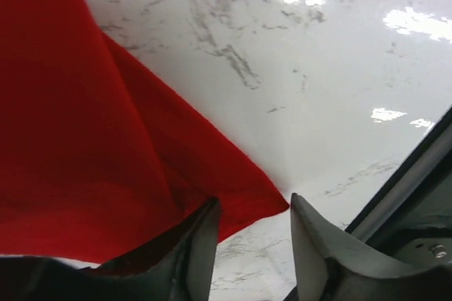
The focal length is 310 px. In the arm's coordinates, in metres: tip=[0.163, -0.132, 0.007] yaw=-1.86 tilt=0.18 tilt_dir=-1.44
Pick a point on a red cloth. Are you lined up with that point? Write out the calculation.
Red cloth: pixel (108, 158)
Where the gripper would land: (252, 201)
Error right in the image ≈ -0.052 m
Error up in the image ≈ 0.044 m
Image right, in the arm's axes = (cos(yaw), sin(yaw)) = (cos(-1.86), sin(-1.86)) = (-0.285, -0.958)
Image up, in the arm's axes = (-sin(yaw), cos(yaw)) = (0.958, -0.285)
Move = error right · image right + error up · image up = -0.052 · (-0.285, -0.958) + 0.044 · (0.958, -0.285) = (0.057, 0.037) m
New position = tip + move = (0.163, -0.132) + (0.057, 0.037) = (0.220, -0.095) m
Length of the move = √(0.057² + 0.037²) = 0.068 m
Lined up (within 0.02 m)? 0.068 ≥ 0.02, so no
